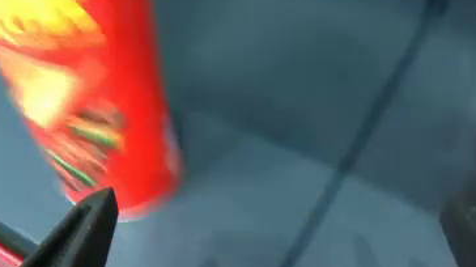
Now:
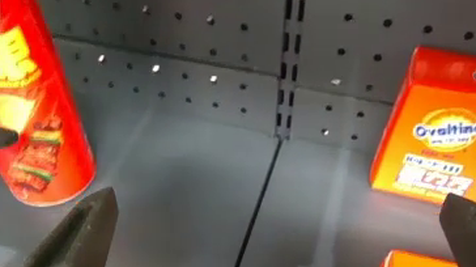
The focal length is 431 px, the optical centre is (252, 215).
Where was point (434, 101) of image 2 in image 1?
out of view
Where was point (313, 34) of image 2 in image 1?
out of view
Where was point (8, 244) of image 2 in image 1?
hidden
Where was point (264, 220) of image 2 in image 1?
[401, 100]
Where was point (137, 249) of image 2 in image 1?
[258, 101]
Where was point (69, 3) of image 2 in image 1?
out of view
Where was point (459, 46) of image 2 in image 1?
out of view
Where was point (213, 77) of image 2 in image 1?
out of view
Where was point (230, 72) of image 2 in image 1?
out of view
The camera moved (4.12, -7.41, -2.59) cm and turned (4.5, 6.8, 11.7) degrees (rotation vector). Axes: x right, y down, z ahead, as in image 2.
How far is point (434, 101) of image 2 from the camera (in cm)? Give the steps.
Same point in image 1: out of view, so can't triangulate
Estimated depth: about 27.0 cm
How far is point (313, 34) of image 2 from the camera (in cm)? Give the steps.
Same point in image 1: out of view, so can't triangulate
Estimated depth: about 29.9 cm
